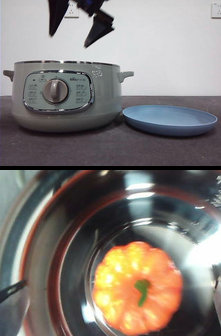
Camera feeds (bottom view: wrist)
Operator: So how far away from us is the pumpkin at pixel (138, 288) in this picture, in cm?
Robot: 20.2 centimeters
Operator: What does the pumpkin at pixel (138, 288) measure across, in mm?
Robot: 72 millimeters
